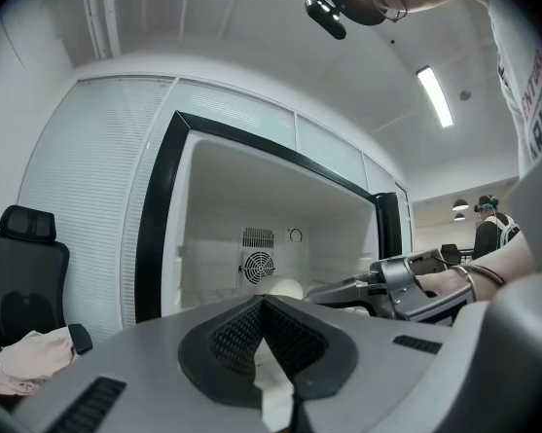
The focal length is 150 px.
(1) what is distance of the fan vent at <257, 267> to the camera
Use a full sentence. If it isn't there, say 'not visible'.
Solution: The camera is separated from the fan vent at <257, 267> by 33.5 centimeters.
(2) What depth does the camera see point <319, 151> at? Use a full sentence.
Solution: Point <319, 151> is at a depth of 131.1 centimeters.
